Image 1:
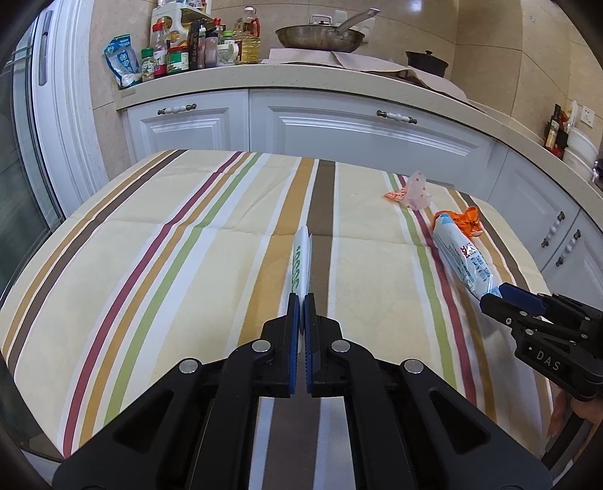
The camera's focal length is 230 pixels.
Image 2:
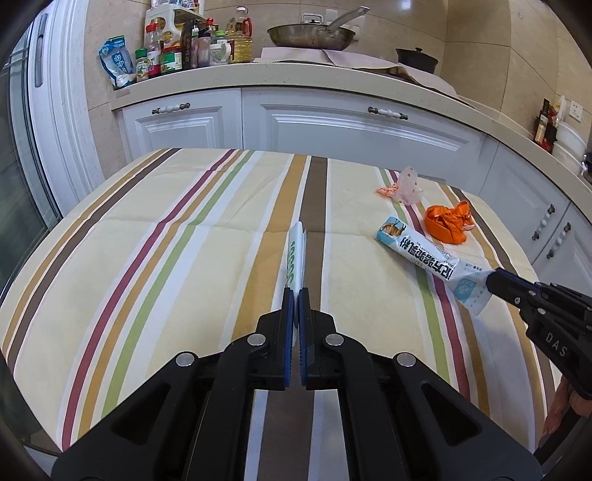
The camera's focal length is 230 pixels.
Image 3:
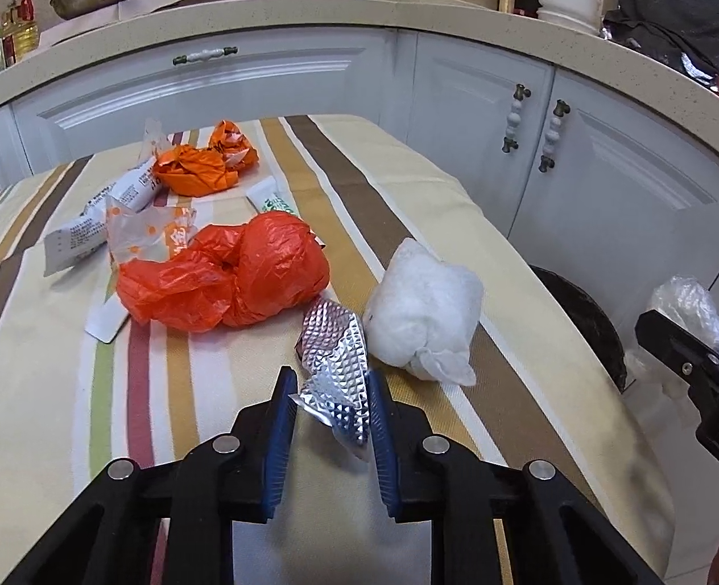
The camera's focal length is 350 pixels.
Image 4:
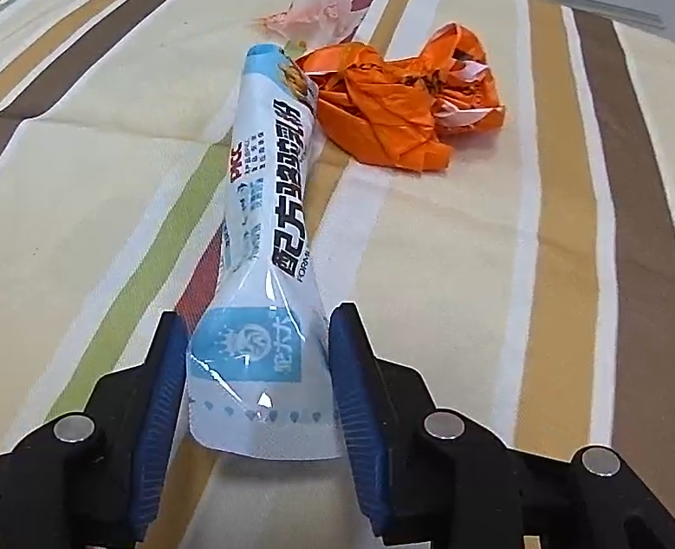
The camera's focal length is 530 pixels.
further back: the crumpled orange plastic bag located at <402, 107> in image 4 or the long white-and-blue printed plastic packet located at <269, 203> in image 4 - the crumpled orange plastic bag
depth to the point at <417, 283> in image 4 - 6.7 in
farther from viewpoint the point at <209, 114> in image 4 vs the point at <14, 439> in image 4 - the point at <209, 114> in image 4
